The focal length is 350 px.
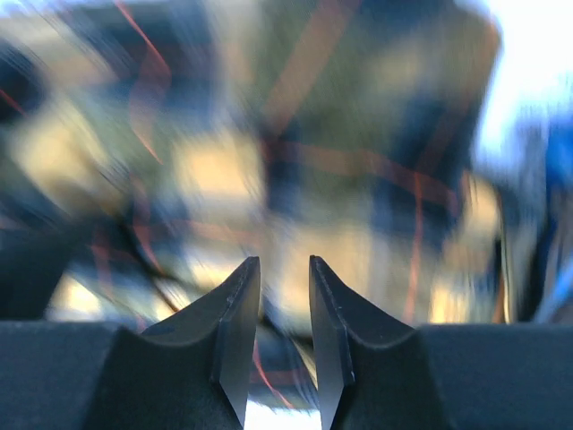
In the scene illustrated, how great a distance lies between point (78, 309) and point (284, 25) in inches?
11.44

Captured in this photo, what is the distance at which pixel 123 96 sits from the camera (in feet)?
0.692

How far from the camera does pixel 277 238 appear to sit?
0.749 ft

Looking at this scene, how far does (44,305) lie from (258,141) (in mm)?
147

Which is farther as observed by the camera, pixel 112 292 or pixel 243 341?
pixel 112 292

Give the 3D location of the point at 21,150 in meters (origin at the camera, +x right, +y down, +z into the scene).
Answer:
(-0.189, -0.048, 0.247)

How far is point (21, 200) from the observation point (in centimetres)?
26.4

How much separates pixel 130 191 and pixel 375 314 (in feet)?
0.696

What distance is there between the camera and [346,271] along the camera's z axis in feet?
0.731

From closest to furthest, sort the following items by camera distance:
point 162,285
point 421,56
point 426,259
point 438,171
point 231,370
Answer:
point 231,370 < point 421,56 < point 438,171 < point 426,259 < point 162,285

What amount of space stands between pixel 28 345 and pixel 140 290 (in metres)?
0.282

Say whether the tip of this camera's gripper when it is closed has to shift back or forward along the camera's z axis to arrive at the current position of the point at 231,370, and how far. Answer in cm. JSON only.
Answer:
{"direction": "back", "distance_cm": 7.3}

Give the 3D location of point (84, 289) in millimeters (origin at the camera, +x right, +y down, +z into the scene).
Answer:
(-174, 61, 300)

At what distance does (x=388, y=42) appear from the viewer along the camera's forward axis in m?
0.158

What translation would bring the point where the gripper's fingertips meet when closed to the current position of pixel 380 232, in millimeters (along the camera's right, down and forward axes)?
(55, -11, 54)

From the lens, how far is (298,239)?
223 millimetres

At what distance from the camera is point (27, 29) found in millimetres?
209

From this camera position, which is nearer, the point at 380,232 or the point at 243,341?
the point at 243,341

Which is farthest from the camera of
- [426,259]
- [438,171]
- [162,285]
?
[162,285]

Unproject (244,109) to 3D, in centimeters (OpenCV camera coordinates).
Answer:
(-2.3, -6.0, 19.3)

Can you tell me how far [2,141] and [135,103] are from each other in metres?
0.112

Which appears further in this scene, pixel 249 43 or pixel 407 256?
pixel 407 256

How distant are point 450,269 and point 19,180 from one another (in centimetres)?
30.3

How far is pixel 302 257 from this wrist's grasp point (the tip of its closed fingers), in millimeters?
81

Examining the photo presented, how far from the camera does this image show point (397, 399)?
0.133ft

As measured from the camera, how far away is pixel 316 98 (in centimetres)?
17.9

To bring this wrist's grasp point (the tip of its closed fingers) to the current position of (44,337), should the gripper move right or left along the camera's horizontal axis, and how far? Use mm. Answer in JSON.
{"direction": "left", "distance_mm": 22}
